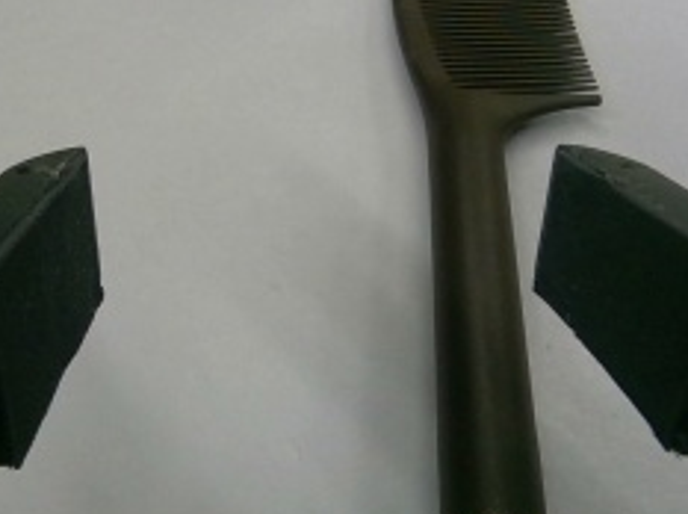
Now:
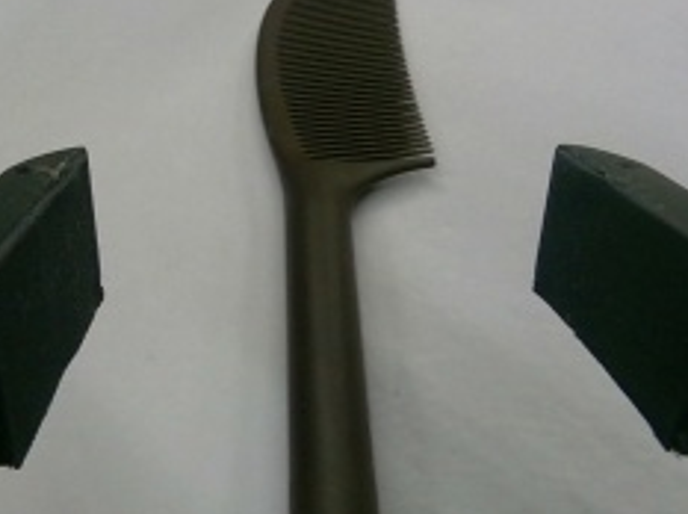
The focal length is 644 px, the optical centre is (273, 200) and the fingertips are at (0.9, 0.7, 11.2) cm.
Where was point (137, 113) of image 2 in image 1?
[257, 30]
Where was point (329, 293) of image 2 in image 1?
[485, 233]
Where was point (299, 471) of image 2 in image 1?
[453, 420]
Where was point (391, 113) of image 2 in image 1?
[548, 44]
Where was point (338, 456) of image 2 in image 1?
[498, 408]
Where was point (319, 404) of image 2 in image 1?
[476, 350]
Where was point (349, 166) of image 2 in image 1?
[503, 98]
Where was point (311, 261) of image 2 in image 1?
[463, 197]
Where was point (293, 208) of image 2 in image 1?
[439, 139]
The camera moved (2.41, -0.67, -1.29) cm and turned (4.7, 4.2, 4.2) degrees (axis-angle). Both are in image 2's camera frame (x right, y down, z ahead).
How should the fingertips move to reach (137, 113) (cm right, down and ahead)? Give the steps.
Same point in image 1: (257, 30)
Lens distortion: small
Corrected for the turn = (257, 30) rotated by (-4.7, -4.2, -4.2) degrees = (200, 88)
Shift in x = 200 − 137 = 63 px
Pixels from centre = 200 − 273 = -73 px
Depth = (focal length × move right − pixels from centre × move ahead) / shift = (644 × 2.41 − (-73) × (-1.29)) / 63 = (1552.04 − 94.17) / 63 = 1457.87 / 63 = 23.1 cm
Right of the camera = (x − centre x) × depth / focal length = (137 − 273) × 23.1 / 644 = -4.9 cm
Down from the camera = (y − centre y) × depth / focal length = (113 − 200) × 23.1 / 644 = -3.1 cm
From the fingertips = (right, down, depth) − fingertips = (-4.9, -3.1, 23.1) − (0.9, 0.7, 11.2) = (-5.8, -3.8, 11.9) cm
If I closed now, would that point be between the fingertips? no
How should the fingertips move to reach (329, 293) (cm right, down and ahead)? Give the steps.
Same point in image 1: (485, 233)
Lens distortion: small
Corrected for the turn = (485, 233) rotated by (-4.7, -4.2, -4.2) degrees = (439, 271)
Shift in x = 439 − 329 = 110 px
Pixels from centre = 439 − 273 = 166 px
Depth = (focal length × move right − pixels from centre × move ahead) / shift = (644 × 2.41 − 166 × (-1.29)) / 110 = (1552.04 − (-214.14)) / 110 = 1766.18 / 110 = 16.1 cm
Right of the camera = (x − centre x) × depth / focal length = (329 − 273) × 16.1 / 644 = 1.4 cm
Down from the camera = (y − centre y) × depth / focal length = (293 − 200) × 16.1 / 644 = 2.3 cm
From the fingertips = (right, down, depth) − fingertips = (1.4, 2.3, 16.1) − (0.9, 0.7, 11.2) = (0.5, 1.6, 4.9) cm
If I closed now, would that point be between the fingertips? no
